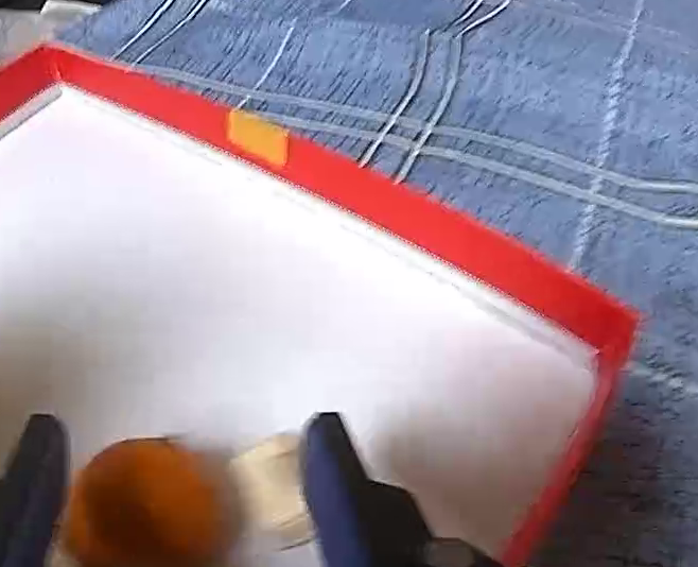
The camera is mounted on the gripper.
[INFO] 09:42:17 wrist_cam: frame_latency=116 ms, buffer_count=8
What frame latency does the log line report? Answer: The log line reports a frame latency of 116 ms.
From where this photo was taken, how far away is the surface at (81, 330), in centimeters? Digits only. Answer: 18
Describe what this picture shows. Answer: A gripper with dark fingers is over a white tray with a red rim, with a round orange object and a pale wooden-looking piece between the fingers, and the tray sits on a blue striped cloth.
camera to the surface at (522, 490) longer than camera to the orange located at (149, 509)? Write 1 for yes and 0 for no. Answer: 1
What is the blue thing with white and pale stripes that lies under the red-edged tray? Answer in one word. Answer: Cloth
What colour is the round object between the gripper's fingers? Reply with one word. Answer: Orange
